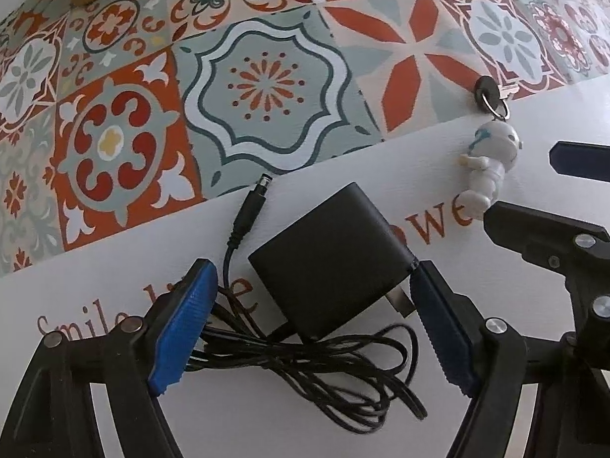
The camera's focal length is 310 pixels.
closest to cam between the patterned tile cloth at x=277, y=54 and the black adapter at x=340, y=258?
black adapter
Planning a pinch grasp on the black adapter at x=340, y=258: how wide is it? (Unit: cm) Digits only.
5.2
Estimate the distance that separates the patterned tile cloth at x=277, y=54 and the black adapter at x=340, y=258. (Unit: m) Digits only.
0.113
